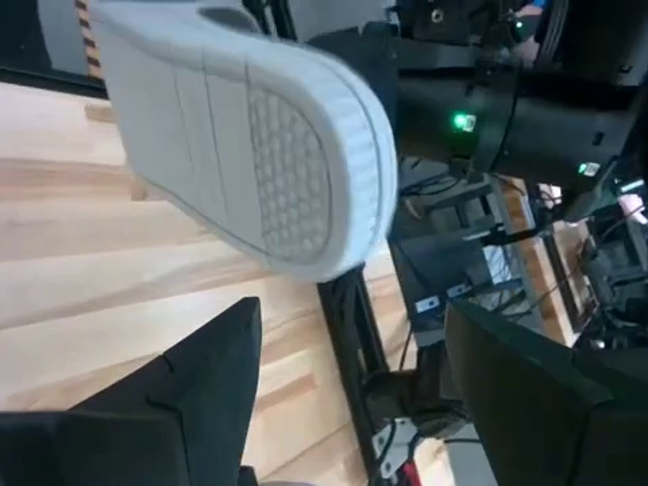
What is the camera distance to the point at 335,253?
5.85 inches

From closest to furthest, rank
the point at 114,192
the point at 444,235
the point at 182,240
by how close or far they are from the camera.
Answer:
1. the point at 114,192
2. the point at 182,240
3. the point at 444,235

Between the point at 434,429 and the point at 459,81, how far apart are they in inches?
15.04

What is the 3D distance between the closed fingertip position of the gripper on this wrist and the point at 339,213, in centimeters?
4.1

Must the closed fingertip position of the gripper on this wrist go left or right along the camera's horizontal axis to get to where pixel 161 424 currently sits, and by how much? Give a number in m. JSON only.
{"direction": "left", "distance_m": 0.030}

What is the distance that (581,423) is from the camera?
6.2cm

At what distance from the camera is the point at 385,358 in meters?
0.569

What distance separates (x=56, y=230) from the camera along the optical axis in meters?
0.333

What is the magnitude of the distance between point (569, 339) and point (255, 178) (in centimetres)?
141.7

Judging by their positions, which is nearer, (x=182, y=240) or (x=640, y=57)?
(x=640, y=57)

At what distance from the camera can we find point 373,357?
556 mm

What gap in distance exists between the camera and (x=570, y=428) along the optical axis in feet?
0.212

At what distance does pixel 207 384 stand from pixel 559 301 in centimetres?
148.1

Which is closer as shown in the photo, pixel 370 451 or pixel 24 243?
pixel 24 243

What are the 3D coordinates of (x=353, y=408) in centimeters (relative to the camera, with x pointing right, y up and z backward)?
(3.5, -19.6, -52.1)

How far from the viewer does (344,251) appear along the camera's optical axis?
0.481ft

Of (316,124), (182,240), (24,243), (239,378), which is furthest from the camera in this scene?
(182,240)

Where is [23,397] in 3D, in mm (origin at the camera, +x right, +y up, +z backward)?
(-200, -103, -290)

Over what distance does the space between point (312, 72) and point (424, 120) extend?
0.079 m

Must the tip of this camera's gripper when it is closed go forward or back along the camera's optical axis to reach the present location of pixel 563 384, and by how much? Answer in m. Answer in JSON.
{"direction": "back", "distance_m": 0.043}

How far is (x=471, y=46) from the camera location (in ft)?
0.600

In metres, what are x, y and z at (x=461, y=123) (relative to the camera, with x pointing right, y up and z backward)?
(0.060, 0.052, -0.191)

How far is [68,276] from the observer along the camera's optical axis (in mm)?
331

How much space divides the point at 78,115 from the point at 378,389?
416 millimetres

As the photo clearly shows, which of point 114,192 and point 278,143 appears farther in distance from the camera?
point 114,192

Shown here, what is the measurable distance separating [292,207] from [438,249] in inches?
85.16

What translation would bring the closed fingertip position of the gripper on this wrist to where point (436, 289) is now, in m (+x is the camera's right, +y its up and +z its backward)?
(0.535, -0.207, -2.016)
